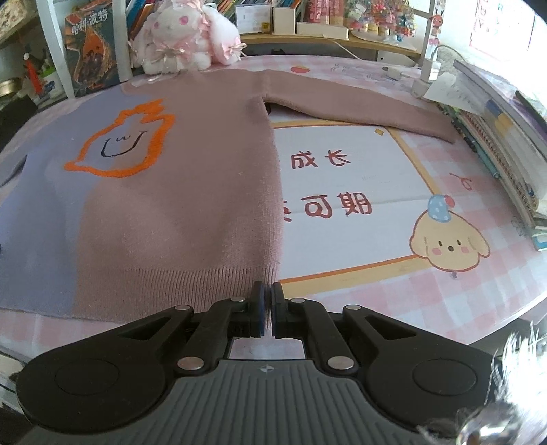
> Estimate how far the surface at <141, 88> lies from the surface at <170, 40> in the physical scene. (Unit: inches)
4.4 inches
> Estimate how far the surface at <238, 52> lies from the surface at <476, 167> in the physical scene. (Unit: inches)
18.2 inches
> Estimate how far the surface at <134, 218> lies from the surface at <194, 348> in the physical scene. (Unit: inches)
6.1 inches
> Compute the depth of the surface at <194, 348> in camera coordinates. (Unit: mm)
62 millimetres
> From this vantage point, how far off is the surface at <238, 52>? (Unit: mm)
418 millimetres
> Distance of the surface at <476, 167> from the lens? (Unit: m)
0.251 metres
